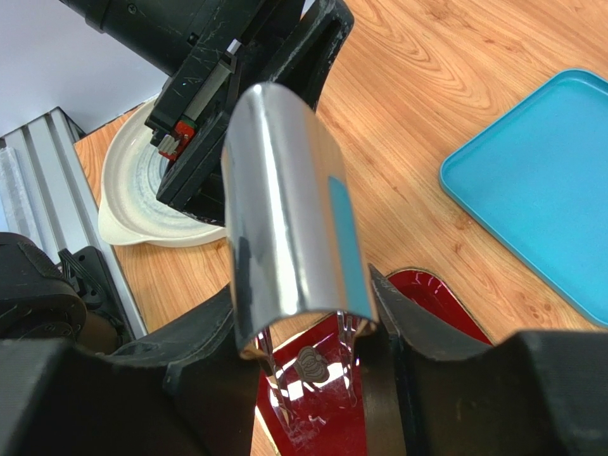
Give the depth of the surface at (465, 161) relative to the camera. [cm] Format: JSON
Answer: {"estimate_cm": 36.5}
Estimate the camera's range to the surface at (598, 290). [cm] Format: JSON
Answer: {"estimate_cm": 29.9}
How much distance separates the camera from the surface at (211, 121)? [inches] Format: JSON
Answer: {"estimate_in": 5.9}
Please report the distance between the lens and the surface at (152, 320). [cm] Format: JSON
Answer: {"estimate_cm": 35.5}
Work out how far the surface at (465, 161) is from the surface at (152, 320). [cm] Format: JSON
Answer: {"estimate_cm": 31.0}
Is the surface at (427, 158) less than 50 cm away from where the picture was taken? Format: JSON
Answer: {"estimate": true}
